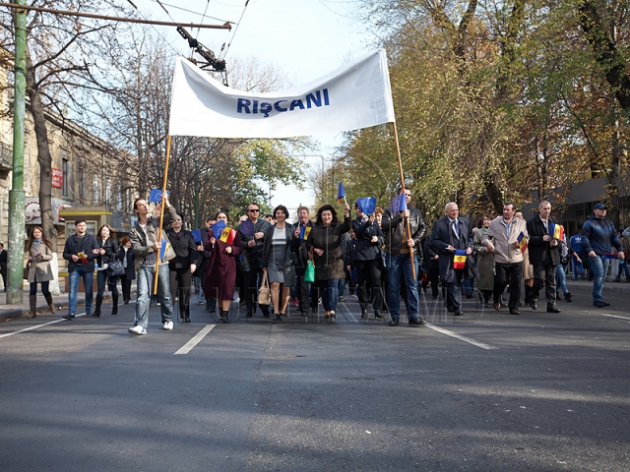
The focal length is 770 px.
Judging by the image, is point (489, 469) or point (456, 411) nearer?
point (489, 469)

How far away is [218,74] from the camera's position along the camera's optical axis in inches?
1355

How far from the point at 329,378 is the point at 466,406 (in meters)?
1.59

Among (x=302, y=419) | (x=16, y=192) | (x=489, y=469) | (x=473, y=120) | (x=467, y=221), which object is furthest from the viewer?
(x=473, y=120)

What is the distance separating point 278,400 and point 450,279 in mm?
6993

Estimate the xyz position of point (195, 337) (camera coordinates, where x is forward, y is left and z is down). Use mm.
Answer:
(10190, 1568, 1336)

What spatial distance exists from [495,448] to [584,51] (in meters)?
16.6

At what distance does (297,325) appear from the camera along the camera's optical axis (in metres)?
11.7

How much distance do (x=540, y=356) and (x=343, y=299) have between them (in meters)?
10.1

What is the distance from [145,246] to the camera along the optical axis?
35.7 ft

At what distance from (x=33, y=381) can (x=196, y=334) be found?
3.73 m

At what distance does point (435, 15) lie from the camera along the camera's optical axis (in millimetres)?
27824

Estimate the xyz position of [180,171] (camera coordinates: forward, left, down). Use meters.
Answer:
(35.44, 6.12, -2.94)

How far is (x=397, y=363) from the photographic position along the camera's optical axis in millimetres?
7536

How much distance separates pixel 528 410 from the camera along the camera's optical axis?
17.6 ft

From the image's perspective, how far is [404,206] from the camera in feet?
36.0

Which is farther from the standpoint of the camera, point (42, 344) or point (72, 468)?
point (42, 344)

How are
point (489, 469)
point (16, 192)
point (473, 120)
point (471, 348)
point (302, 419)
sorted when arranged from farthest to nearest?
1. point (473, 120)
2. point (16, 192)
3. point (471, 348)
4. point (302, 419)
5. point (489, 469)

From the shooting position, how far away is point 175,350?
8.85 meters

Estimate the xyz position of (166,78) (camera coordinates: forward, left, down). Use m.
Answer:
(31.79, 6.05, -6.46)

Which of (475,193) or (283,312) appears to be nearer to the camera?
(283,312)

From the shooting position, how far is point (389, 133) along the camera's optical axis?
1215 inches

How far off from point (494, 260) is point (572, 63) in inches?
303
